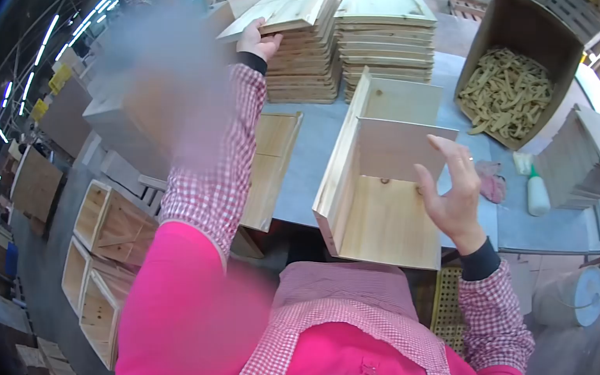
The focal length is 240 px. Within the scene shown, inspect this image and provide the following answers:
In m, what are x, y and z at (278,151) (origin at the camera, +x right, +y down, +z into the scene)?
(-0.060, -0.098, 0.651)

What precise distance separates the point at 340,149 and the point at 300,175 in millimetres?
274

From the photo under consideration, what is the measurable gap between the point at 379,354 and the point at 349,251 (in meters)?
0.282

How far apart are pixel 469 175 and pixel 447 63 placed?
75.2 cm

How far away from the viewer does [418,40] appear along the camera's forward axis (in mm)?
432

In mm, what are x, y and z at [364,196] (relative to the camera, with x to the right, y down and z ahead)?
(145, 22, 527)

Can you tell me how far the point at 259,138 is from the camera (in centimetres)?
67.0

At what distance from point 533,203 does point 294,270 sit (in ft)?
2.259

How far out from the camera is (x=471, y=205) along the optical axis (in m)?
0.240

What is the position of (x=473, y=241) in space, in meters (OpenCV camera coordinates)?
(0.224, 0.074, 0.250)

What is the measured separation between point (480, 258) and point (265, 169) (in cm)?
52.8

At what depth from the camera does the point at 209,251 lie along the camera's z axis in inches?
8.53

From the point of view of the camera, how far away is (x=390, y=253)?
457 mm

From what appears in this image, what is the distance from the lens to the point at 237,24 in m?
0.434

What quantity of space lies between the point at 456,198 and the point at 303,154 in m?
0.462

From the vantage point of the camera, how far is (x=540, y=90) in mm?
367

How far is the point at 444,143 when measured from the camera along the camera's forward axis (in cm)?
25.7

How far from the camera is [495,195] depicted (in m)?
0.440
